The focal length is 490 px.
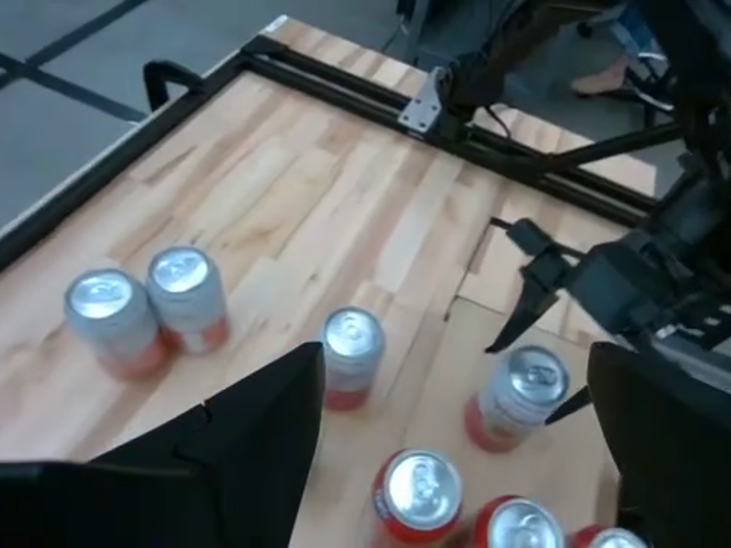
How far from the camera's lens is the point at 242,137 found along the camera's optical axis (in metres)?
0.77

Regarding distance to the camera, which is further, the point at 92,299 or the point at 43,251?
the point at 43,251

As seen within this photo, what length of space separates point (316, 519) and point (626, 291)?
0.35m

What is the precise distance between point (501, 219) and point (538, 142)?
0.22 m

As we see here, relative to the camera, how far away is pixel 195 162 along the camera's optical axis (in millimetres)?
724

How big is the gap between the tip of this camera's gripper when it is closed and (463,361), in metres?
0.44

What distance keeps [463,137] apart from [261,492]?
2.663 ft

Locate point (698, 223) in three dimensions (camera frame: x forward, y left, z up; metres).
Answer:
(0.307, -0.221, 0.034)

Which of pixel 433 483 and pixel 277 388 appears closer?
pixel 277 388

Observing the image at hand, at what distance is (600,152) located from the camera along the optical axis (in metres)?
0.73

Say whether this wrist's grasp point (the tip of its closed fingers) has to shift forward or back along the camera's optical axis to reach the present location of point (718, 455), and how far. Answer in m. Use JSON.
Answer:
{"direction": "back", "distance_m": 0.045}

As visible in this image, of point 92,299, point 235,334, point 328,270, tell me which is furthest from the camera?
point 328,270

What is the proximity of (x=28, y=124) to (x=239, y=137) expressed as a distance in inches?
58.58

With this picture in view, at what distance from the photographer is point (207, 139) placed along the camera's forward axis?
2.482 feet

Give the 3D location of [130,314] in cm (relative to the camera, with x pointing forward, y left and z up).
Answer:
(44.7, 20.3, -3.5)

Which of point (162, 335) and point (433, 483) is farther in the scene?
point (162, 335)

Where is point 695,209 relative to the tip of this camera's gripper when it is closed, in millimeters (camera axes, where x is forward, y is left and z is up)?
(202, -200, 64)

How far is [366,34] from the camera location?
2.46m

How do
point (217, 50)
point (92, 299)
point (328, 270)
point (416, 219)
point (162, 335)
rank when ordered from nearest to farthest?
point (92, 299)
point (162, 335)
point (328, 270)
point (416, 219)
point (217, 50)

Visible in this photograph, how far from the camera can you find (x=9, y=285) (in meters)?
0.57

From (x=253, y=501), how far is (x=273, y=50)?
93.2cm

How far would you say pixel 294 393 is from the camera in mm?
86

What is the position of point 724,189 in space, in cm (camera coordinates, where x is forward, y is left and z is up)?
(28.9, -22.6, 5.4)

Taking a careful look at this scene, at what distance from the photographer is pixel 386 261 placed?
0.67m

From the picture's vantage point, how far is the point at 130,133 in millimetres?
717

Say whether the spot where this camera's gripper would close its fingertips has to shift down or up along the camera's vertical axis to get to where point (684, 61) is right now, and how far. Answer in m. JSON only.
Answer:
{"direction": "up", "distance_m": 0.165}

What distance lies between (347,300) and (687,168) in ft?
1.30
